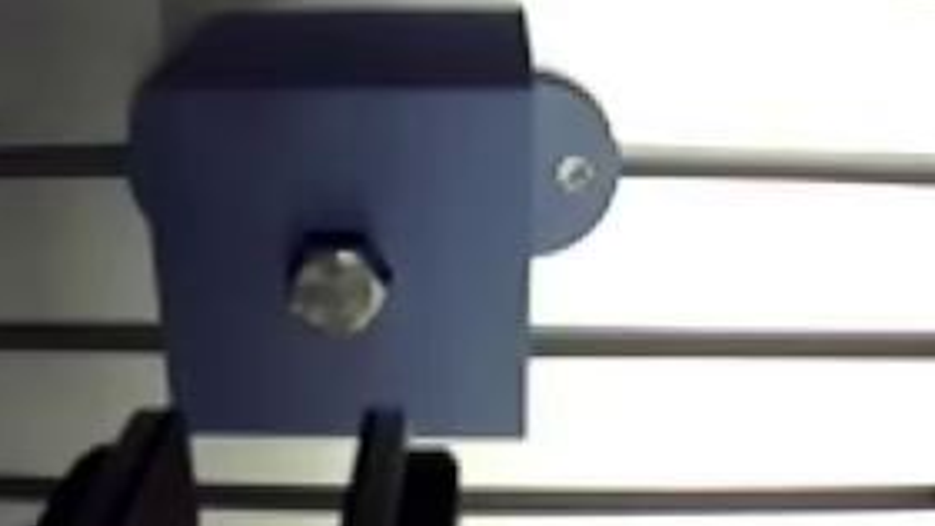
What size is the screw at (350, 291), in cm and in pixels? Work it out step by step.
Physical span ~ 1.8 cm
Opposite edges: (291, 291), (387, 291)
Span in pixels = 387 - 291 = 96 px
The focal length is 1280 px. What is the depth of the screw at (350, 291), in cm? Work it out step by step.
Distance from the camera = focal length * physical span / span in pixels = 1280 * 1.8 / 96 = 24.0 cm
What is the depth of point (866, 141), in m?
0.306
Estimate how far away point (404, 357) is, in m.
0.254
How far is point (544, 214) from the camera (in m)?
0.301
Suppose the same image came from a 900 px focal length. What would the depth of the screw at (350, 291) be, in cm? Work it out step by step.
Distance from the camera = focal length * physical span / span in pixels = 900 * 1.8 / 96 = 16.9 cm
